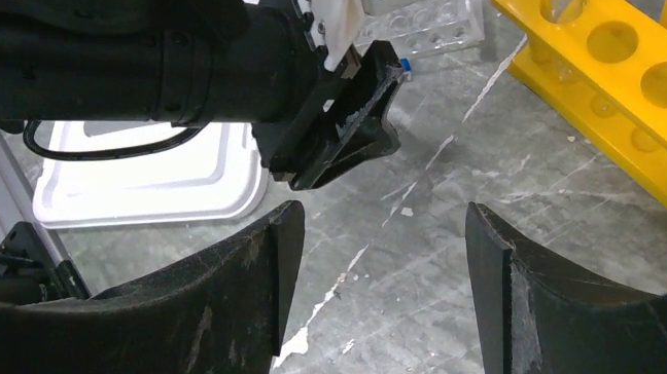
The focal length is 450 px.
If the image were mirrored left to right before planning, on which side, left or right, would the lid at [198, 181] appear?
right
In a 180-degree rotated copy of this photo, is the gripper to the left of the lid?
yes
